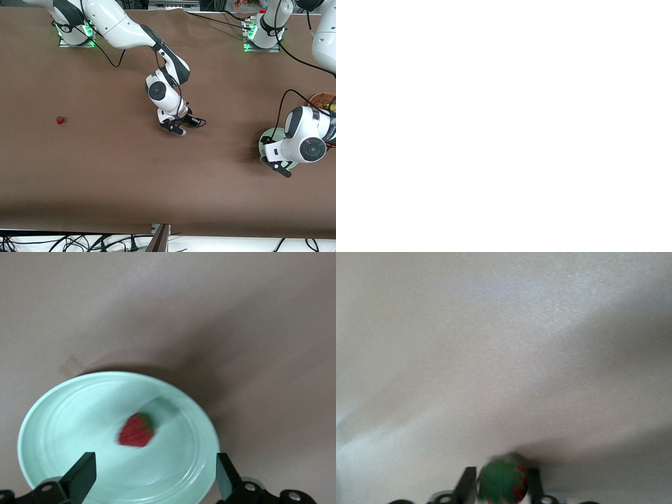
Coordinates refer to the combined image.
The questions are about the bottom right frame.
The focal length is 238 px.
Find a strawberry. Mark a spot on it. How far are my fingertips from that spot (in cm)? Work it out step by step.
Where the fingertips would meet: pixel (503, 481), depth ≈ 16.4 cm
Strawberry: pixel (501, 484), depth ≈ 13.2 cm
Ahead = object depth − fingertip depth = 13.2 − 16.4 = -3.2 cm
Right of the fingertips ≈ 0.1 cm
Down from the fingertips ≈ -1.0 cm
Total distance = √(ahead² + right² + down²) = √((-3.2)² + 0.1² + (-1.0)²) = 3.4 cm
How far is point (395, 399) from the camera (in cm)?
19.2
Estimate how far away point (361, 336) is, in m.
0.187
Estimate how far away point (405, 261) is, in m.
0.148
